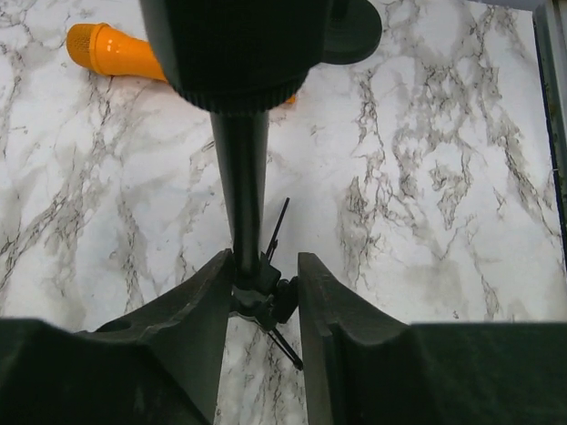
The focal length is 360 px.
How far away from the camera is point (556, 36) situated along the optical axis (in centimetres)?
45.6

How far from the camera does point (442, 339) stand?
1.31 inches

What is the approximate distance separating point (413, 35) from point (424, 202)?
0.228 meters

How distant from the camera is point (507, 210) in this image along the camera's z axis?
0.353m

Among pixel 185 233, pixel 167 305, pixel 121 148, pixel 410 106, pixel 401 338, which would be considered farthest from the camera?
pixel 410 106

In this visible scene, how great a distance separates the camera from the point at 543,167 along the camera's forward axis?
377mm

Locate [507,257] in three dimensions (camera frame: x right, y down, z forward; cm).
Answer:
(21.2, 4.2, 33.4)

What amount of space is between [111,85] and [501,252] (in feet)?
1.411

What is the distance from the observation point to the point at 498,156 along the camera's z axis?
378 millimetres

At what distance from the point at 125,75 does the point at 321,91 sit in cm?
21.5

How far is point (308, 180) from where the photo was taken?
0.351 metres

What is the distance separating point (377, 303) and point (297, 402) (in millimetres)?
105

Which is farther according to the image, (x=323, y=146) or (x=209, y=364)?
(x=323, y=146)

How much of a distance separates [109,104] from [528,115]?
461mm

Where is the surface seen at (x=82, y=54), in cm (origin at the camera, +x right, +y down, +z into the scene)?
(-19.7, -15.5, 34.7)

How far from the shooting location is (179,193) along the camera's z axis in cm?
33.7

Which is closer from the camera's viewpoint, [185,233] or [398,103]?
[185,233]

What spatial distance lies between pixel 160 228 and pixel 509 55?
456 mm

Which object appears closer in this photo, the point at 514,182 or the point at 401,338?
the point at 401,338

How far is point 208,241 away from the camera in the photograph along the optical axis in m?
0.321

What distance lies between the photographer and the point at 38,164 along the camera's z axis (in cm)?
33.9

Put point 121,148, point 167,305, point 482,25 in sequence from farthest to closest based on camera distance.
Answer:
point 482,25, point 121,148, point 167,305

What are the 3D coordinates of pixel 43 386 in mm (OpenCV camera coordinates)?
(-24, 17, 35)
